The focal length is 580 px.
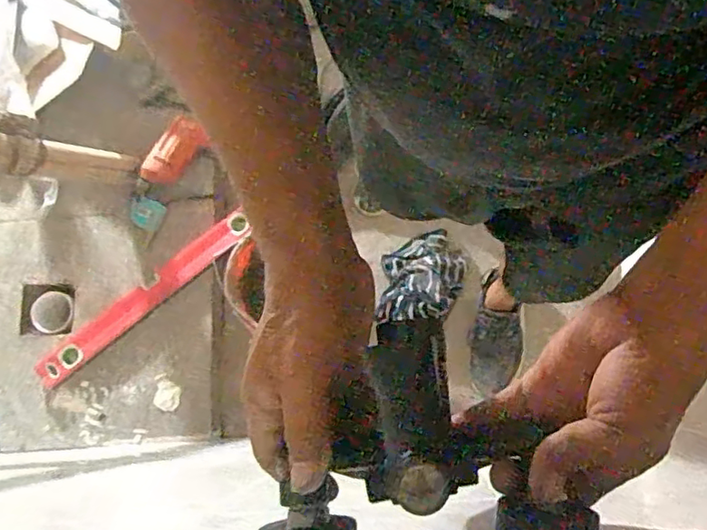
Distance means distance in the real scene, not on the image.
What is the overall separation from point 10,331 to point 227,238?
0.512 meters

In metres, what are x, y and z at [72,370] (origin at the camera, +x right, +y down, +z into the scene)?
(-0.580, 0.221, 1.289)

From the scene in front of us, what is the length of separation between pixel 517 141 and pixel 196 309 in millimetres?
1043

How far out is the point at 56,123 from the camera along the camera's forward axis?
1.257m

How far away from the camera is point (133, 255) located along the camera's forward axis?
52.39 inches

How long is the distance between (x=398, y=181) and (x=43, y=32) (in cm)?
129.2

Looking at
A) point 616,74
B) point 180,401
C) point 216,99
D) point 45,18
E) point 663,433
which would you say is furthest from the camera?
point 45,18

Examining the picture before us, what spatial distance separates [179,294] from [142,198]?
0.223 metres

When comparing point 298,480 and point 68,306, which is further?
point 68,306

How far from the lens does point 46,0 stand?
1407 millimetres

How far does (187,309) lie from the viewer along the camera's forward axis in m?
1.314

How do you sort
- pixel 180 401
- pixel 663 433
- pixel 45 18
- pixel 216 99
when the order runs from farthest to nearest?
pixel 45 18
pixel 180 401
pixel 216 99
pixel 663 433

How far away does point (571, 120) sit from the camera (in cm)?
36.3

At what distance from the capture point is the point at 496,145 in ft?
1.283

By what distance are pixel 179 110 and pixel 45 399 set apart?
2.286 ft

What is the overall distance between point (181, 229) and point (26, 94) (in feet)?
1.459

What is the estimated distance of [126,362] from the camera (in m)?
1.301

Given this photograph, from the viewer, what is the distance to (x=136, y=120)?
1.340 m

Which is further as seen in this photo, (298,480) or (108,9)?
(108,9)

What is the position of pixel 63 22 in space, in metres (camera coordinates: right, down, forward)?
(-0.648, -0.551, 1.423)

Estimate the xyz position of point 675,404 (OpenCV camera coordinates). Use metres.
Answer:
(0.177, 0.077, 0.301)

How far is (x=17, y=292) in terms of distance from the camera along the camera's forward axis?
1.367 meters

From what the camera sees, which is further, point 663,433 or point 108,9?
point 108,9
